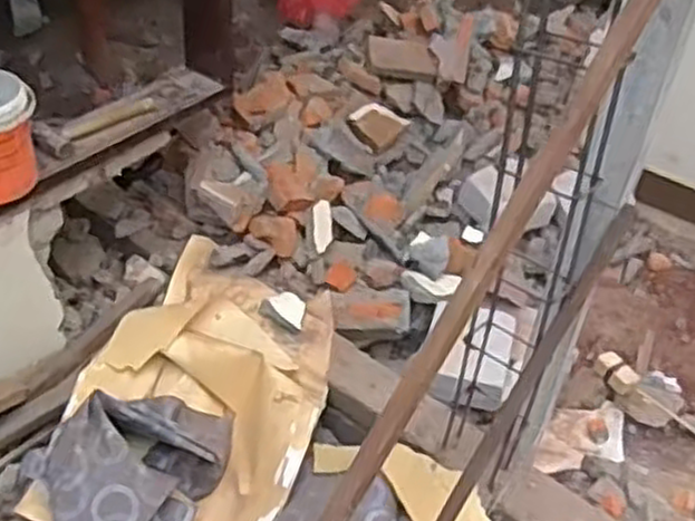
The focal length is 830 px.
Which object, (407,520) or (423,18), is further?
(423,18)

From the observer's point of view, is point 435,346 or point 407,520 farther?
point 407,520

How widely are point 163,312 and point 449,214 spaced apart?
2.802ft

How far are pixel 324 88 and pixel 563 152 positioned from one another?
5.189ft

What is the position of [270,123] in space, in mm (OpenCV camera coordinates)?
(-210, -371, 2285)

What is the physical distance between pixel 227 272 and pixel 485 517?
92.7cm

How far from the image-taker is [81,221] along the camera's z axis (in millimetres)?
2243

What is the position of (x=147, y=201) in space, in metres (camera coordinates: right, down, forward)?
(-0.549, -0.161, 2.292)

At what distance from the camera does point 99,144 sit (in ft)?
5.90

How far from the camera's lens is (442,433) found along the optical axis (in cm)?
173.4

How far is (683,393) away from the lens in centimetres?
208.4

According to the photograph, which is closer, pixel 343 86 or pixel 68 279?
pixel 68 279

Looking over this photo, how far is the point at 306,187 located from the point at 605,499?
1.05 metres

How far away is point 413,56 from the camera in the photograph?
2.51m

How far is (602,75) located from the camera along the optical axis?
35.35 inches

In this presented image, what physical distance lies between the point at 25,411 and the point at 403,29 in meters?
1.57

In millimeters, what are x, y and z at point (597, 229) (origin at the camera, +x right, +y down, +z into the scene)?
(391, -48, 1314)

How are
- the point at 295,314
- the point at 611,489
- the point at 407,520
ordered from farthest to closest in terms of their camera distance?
the point at 295,314
the point at 611,489
the point at 407,520

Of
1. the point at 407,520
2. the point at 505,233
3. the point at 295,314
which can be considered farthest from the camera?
the point at 295,314

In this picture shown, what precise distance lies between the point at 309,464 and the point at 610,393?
0.78m

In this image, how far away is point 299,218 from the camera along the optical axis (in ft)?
7.08

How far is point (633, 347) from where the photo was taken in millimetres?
2221

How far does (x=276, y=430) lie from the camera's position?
5.837 feet
